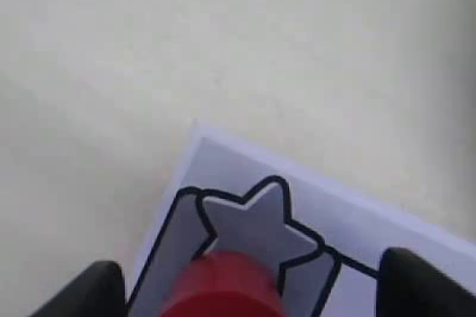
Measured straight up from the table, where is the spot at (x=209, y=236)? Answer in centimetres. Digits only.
0.0
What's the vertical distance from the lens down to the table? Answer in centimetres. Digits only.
17.5
